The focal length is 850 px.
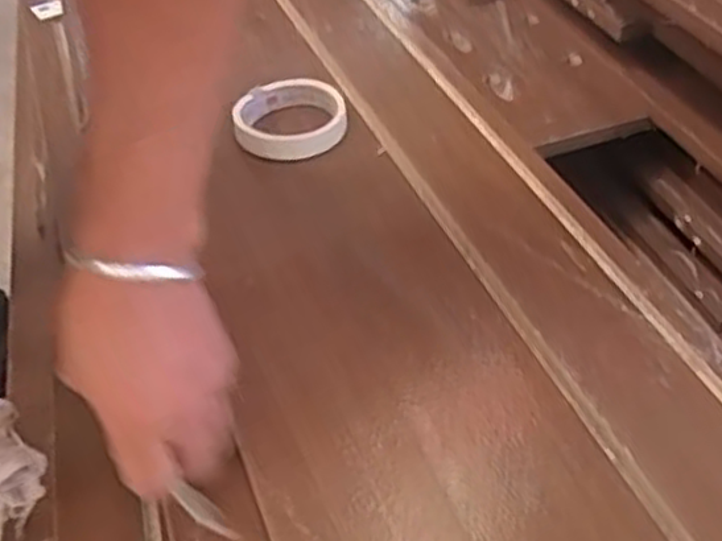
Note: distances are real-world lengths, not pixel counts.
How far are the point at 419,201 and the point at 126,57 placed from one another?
283 millimetres

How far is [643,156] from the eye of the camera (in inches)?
34.83

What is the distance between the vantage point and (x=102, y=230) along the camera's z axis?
0.438 metres

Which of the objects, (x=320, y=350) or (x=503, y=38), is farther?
(x=503, y=38)

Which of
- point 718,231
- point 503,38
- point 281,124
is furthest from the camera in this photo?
point 503,38

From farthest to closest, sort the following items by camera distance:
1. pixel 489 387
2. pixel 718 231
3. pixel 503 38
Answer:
pixel 503 38
pixel 718 231
pixel 489 387

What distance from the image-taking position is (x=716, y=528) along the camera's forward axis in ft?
1.438

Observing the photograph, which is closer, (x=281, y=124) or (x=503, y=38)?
(x=281, y=124)

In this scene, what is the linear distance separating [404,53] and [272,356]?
38.0 cm

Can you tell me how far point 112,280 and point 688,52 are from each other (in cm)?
59.8

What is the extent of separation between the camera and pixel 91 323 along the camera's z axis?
0.438 m

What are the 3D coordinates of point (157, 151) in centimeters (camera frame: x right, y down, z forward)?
(-9.8, -5.9, 43.2)

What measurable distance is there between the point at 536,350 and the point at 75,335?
0.272 metres

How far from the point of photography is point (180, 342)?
1.486 ft

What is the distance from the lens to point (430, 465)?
481mm

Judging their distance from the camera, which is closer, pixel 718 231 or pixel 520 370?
pixel 520 370

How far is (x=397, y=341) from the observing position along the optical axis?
0.551 m

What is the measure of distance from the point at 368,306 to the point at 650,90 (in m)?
0.421

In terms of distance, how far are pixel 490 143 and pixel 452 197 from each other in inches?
3.05

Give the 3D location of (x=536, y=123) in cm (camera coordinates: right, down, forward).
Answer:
(17.6, -14.6, 82.7)

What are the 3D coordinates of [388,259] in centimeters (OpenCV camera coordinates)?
(2.2, -0.9, 61.1)

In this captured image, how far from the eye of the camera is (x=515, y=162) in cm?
67.9

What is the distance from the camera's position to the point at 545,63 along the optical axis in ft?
2.958
